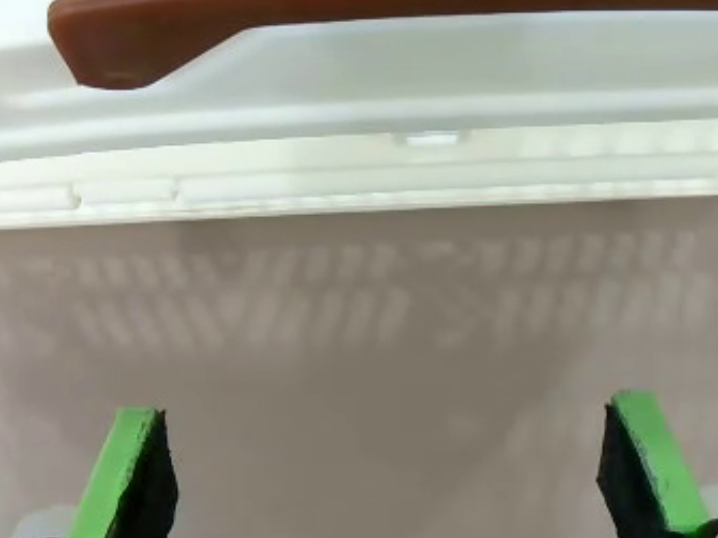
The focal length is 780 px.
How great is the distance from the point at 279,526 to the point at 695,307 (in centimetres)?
16.5

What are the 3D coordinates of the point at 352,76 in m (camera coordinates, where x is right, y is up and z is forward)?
(-0.001, 0.022, 0.089)

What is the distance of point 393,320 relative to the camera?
0.264m

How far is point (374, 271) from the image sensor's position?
265mm

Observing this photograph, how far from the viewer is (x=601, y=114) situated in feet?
0.335

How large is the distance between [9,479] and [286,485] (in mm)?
111

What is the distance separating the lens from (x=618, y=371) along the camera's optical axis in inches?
10.11

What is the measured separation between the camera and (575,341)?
0.258 metres

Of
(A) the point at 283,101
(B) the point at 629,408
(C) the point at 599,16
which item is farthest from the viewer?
(B) the point at 629,408

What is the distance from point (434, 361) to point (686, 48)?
0.190 metres

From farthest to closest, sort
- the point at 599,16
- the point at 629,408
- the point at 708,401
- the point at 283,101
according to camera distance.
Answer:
the point at 708,401 > the point at 629,408 > the point at 283,101 > the point at 599,16

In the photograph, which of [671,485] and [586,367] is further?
[586,367]

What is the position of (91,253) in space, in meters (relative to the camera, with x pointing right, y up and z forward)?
(-0.098, 0.004, 0.274)

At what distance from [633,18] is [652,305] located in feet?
0.656

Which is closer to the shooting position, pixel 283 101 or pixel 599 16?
pixel 599 16

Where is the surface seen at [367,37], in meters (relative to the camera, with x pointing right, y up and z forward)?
(0.001, 0.024, 0.078)

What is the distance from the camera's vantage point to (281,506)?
266 mm

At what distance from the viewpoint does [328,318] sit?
26.6 centimetres

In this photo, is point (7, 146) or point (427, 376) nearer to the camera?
point (7, 146)

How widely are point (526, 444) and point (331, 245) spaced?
9.6 cm

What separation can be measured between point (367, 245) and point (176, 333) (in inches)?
2.93

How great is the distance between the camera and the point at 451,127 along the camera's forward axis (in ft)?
0.346

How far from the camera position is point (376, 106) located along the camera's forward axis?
0.324 ft
